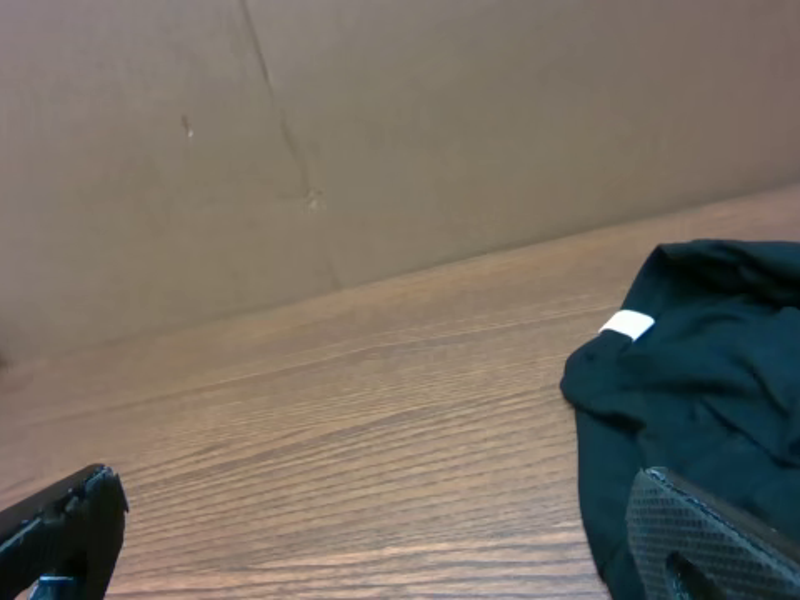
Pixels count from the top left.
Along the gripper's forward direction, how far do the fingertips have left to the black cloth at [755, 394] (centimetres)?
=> 17.1 cm.
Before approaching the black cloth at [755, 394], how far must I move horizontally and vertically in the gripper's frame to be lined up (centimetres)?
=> Right by 20.4 cm / down by 9.6 cm.
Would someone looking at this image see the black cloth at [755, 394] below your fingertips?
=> No.
